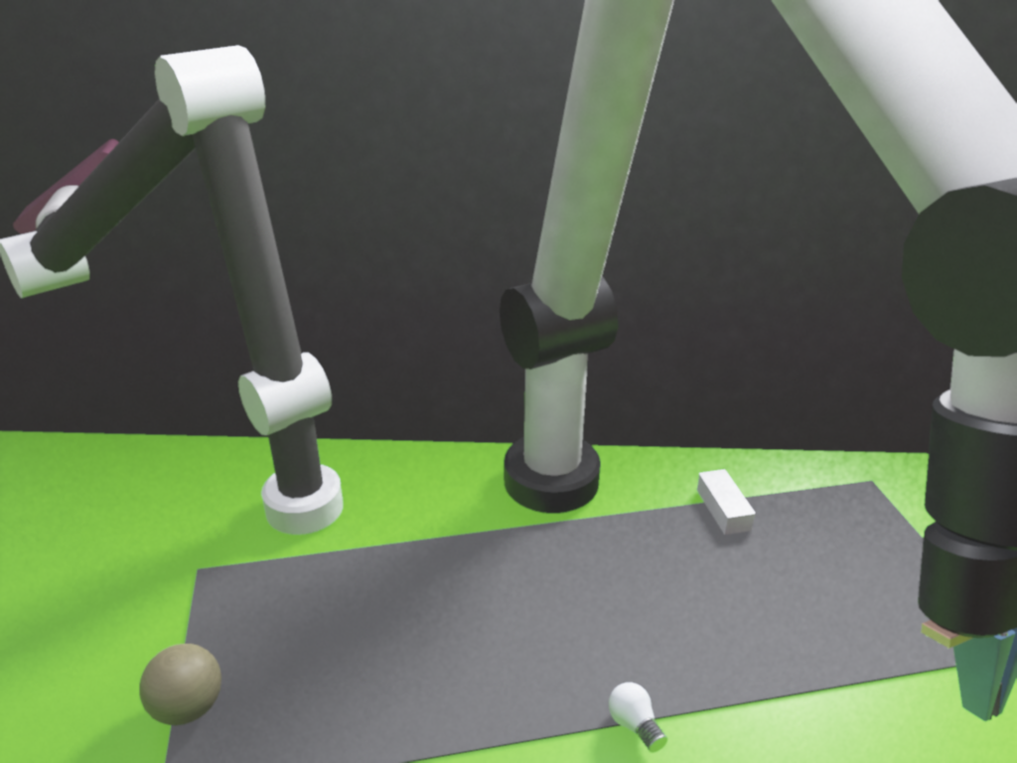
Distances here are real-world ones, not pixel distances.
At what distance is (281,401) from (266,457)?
0.200 m

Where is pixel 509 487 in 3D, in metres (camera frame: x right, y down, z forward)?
(0.001, 0.105, 0.826)

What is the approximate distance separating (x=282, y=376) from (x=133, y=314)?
55.7 centimetres

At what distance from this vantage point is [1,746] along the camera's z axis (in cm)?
60.3

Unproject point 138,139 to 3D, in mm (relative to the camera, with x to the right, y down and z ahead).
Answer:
(-293, -192, 658)

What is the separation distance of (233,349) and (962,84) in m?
1.011

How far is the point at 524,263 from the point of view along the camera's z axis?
1094mm

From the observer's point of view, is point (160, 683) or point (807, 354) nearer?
point (160, 683)

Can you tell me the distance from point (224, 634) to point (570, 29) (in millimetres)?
724

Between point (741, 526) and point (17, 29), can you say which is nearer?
point (741, 526)

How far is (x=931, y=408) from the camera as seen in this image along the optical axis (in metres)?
1.193

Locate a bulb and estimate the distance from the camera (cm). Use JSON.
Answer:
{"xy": [637, 714], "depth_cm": 59.6}

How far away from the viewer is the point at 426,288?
1.119 metres

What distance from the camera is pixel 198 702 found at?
1.948 ft

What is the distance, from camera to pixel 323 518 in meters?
0.787

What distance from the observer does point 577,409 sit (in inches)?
30.76

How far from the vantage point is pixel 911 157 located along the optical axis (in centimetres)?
37.8

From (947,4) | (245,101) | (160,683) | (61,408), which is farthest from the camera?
(61,408)
